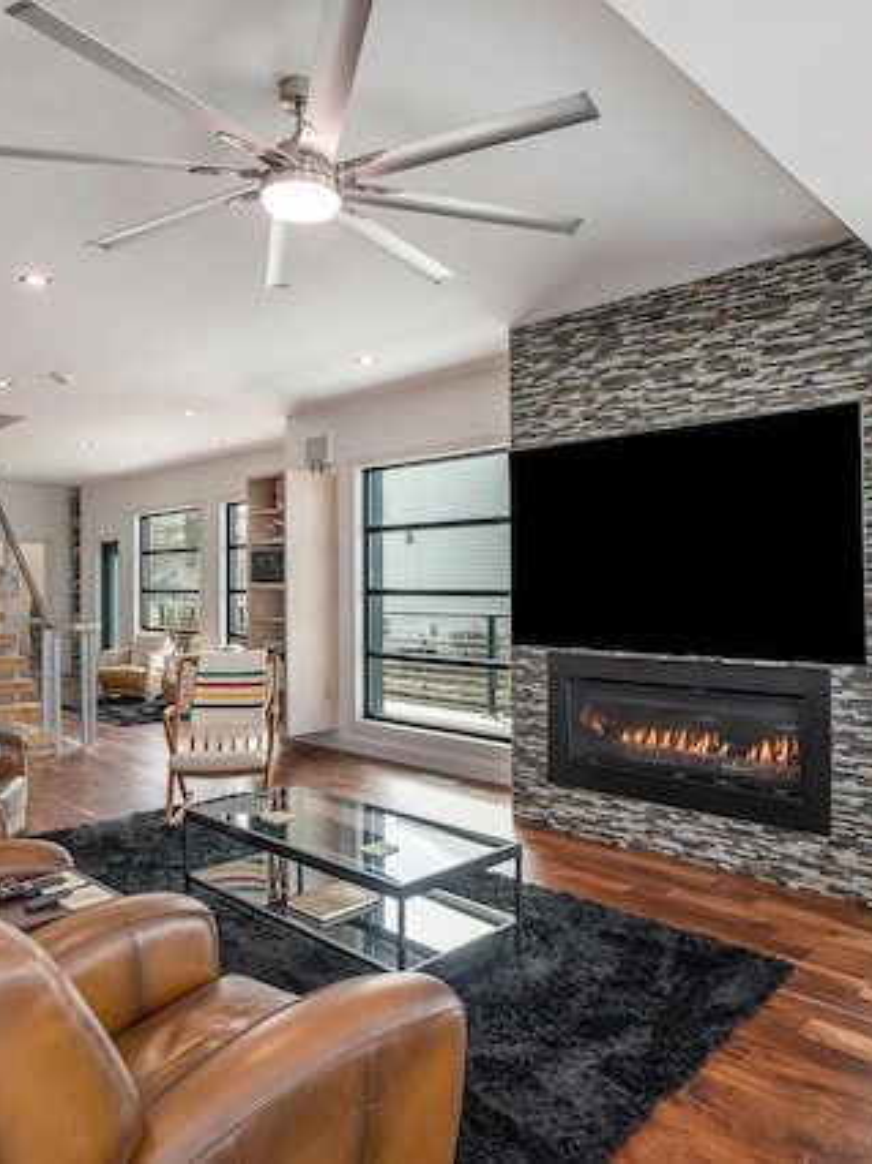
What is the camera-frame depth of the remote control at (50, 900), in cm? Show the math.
Opposite edges: (22, 905), (72, 893)
True span across the view ≈ 14.5 cm
Apparent span = √((72 - 22)² + (905 - 893)²) = 51 px
Focal length ≈ 850 px
Depth = focal length × true span / apparent span = 850 × 14.5 / 51 = 241.7 cm
